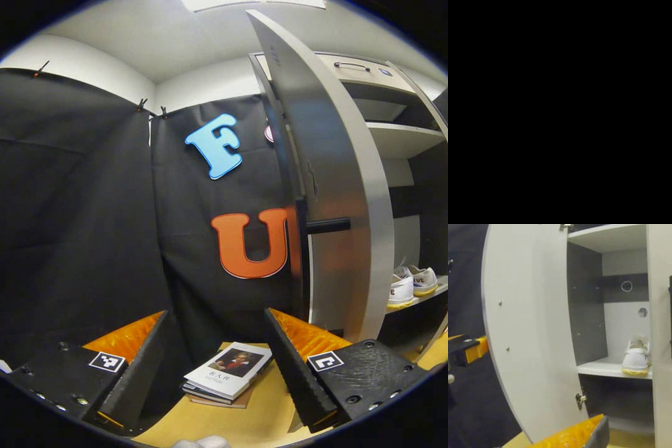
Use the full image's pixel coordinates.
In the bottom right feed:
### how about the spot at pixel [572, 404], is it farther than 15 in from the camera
Yes.

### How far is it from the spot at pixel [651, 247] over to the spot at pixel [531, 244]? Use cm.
28.5 cm.

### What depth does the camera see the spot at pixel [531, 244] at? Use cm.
42.7 cm.

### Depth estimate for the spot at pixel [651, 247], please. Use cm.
27.6 cm.

